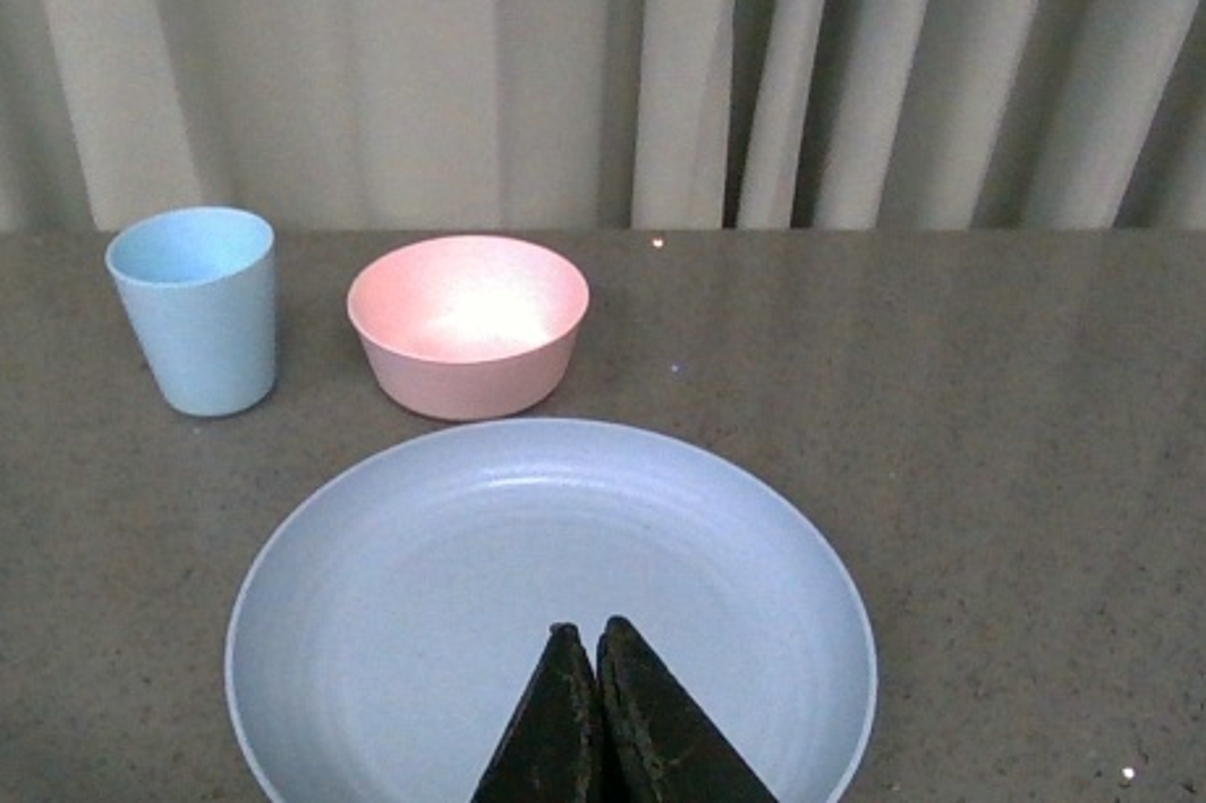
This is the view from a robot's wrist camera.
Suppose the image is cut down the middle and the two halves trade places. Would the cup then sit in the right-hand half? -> Yes
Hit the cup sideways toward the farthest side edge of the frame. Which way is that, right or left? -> Right
